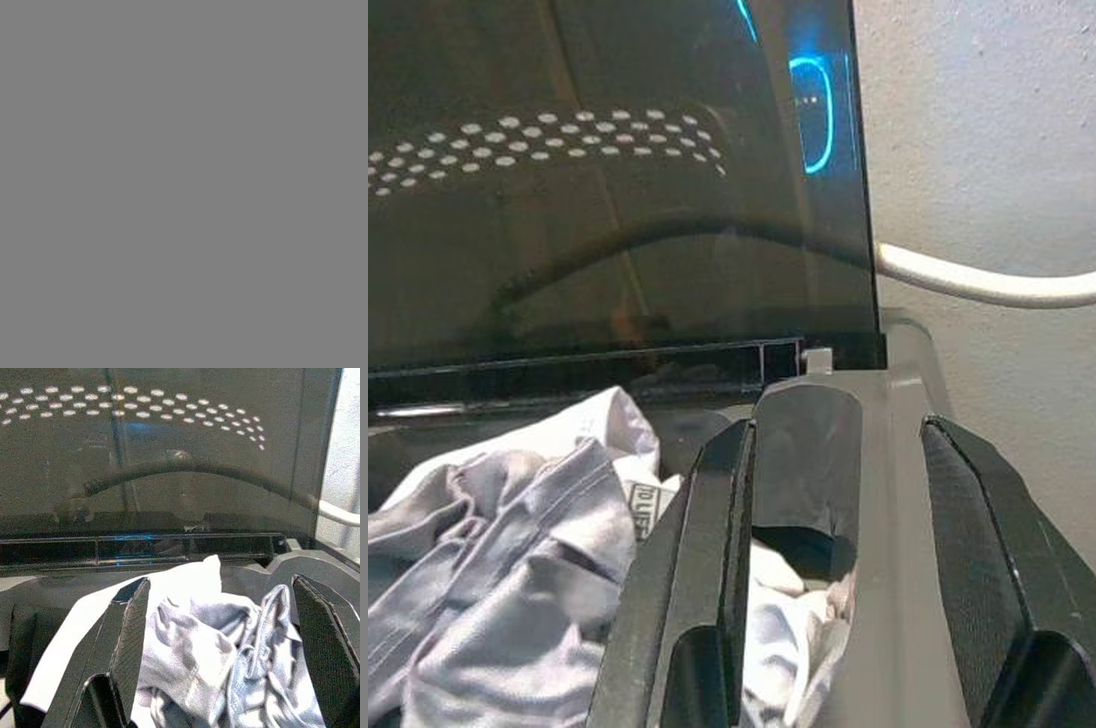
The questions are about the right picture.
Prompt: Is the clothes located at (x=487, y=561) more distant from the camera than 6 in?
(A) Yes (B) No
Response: (A)

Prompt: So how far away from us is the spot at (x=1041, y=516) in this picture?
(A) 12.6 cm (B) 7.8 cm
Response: (B)

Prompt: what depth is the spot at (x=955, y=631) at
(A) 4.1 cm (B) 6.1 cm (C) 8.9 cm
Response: (C)

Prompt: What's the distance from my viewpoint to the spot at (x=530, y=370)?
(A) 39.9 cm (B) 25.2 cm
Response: (A)

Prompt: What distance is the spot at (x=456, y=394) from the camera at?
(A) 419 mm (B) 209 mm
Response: (A)

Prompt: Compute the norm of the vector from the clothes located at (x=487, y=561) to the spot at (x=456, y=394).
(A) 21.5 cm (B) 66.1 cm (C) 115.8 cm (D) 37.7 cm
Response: (A)

